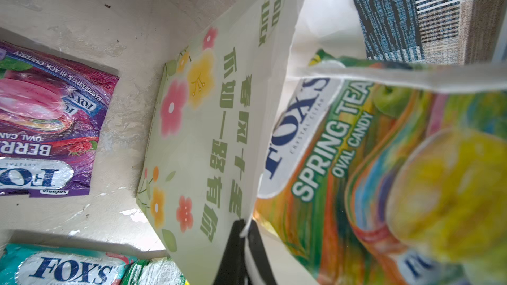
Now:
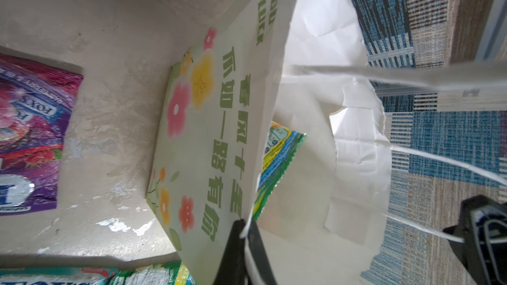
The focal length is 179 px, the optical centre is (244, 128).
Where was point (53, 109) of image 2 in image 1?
[93, 105]
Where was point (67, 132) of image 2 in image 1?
[102, 126]
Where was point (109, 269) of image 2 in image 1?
[129, 256]
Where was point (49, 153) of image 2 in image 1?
[87, 143]
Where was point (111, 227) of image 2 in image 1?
[132, 217]
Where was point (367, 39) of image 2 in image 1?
[378, 51]
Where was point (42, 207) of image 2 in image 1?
[77, 192]
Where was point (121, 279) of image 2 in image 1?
[139, 266]
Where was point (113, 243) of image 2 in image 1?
[133, 233]
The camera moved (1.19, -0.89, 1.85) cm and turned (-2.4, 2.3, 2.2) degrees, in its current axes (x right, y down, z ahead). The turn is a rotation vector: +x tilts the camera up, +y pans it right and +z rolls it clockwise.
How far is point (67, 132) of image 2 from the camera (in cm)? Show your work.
Match in image 1: (102, 126)
Lens distortion: small
With the camera's turn undone = (102, 126) rotated by (2.4, -2.3, -2.2) degrees = (90, 124)
Disparity in x = 90 - 67 = 23 px
Pixels from centre = 90 - 244 = -154 px
Depth = (focal length × move right - pixels from centre × move ahead) / disparity = (179 × 1.19 - (-154) × 1.85) / 23 = (213.01 - (-284.9)) / 23 = 497.91 / 23 = 21.6 cm
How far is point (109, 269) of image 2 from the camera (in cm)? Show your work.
Match in image 1: (129, 256)
Lens distortion: small, but non-square pixels can throw off triangulation
Depth ≈ 24.3 cm
